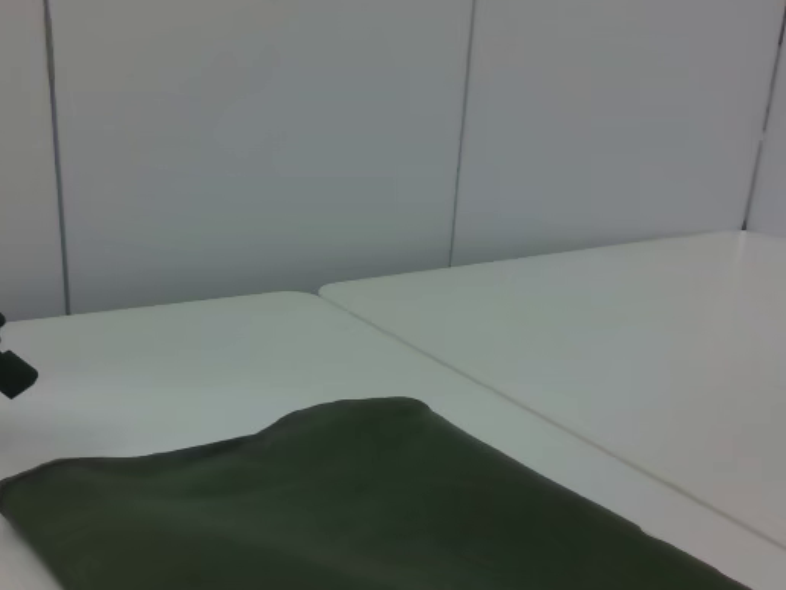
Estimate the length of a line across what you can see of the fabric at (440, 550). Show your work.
Physical span ≈ 30.0 cm
Edges: (34, 550), (675, 550)
Apparent span = 675 − 34 = 641 px
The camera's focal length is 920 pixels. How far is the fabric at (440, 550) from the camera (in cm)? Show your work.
Distance = focal length × physical span ÷ apparent span = 920 × 30.0 ÷ 641 = 43.1 cm
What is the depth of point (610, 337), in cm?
73.5
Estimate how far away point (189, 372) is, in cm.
63.6
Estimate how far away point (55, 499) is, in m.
0.453
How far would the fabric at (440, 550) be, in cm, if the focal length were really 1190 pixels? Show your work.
Distance = focal length × physical span ÷ apparent span = 1190 × 30.0 ÷ 641 = 55.7 cm
